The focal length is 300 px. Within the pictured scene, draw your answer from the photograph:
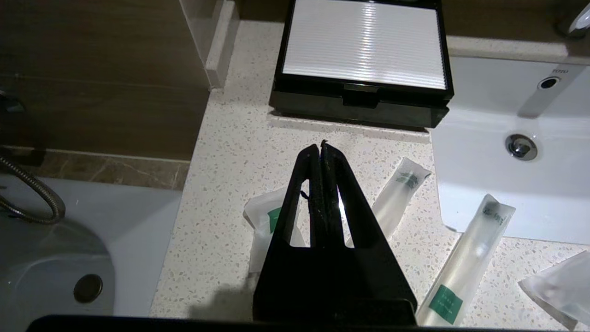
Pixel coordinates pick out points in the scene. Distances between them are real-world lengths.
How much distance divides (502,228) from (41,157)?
0.90m

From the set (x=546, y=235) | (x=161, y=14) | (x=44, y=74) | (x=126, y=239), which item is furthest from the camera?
(x=126, y=239)

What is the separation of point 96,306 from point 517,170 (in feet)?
2.71

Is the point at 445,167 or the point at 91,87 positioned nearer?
the point at 91,87

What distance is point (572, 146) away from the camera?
58.1 centimetres

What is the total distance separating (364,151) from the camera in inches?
15.34

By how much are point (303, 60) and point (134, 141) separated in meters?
0.42

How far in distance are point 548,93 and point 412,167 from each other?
0.41 metres

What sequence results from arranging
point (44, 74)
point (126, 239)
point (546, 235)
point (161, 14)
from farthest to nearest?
1. point (126, 239)
2. point (546, 235)
3. point (44, 74)
4. point (161, 14)

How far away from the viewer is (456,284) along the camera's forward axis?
311 mm

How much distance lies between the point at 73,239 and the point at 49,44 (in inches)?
16.03

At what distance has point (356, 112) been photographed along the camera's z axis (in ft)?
1.24

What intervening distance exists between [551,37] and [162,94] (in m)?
0.64

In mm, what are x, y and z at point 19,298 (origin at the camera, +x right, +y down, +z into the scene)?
(-534, 251, 580)

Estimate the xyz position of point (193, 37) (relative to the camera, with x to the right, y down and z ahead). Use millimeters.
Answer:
(-117, -153, 346)

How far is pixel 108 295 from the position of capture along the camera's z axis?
0.56 m

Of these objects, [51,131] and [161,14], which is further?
[51,131]

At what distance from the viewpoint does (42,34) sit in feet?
1.20

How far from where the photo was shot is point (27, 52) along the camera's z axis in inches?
15.76

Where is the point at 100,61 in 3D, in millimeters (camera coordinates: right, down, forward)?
(-259, -144, 398)

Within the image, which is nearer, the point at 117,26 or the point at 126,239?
the point at 117,26

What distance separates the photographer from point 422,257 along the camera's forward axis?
1.098ft

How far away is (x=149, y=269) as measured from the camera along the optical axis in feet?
1.79
